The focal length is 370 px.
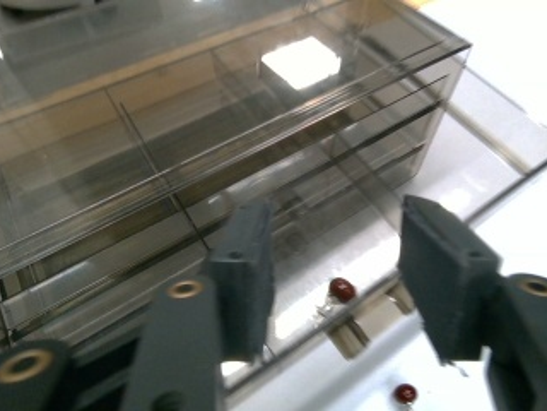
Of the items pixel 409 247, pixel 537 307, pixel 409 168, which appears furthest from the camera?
pixel 409 168

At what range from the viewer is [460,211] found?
0.240 metres

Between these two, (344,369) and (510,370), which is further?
(344,369)

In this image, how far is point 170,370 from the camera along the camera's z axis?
0.053 metres

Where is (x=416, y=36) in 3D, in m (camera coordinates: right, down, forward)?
(0.073, -0.087, 0.186)

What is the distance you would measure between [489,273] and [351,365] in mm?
143

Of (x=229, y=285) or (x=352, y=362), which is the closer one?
(x=229, y=285)

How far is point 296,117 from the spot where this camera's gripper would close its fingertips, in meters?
0.054

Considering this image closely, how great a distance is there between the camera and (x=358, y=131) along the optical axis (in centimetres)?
17.7

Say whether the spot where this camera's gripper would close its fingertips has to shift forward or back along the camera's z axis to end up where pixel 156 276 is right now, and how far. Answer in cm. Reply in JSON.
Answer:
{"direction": "forward", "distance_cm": 5.2}

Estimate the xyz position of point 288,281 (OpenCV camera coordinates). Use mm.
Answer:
(9, 45, 219)

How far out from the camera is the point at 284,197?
7.24 inches

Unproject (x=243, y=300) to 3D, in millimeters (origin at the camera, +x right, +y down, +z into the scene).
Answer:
(-6, 19, 76)

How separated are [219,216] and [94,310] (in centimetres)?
6.4

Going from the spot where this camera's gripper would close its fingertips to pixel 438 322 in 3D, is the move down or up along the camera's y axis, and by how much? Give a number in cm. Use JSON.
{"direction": "down", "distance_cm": 1.8}

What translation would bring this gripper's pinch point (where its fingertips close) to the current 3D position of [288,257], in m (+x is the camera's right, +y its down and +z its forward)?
(-0.008, 0.024, 0.114)

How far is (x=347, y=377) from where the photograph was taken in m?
0.189

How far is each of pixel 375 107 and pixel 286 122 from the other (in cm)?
5.2

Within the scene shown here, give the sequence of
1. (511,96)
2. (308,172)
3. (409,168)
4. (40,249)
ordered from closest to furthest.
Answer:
(40,249), (308,172), (409,168), (511,96)

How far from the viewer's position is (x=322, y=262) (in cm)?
22.5

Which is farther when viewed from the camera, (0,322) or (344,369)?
(344,369)

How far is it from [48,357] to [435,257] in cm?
7.4

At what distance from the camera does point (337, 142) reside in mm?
175

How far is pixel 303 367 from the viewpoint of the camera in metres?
0.193

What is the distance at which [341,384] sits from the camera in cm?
18.8

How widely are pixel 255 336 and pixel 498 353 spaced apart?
4.8cm
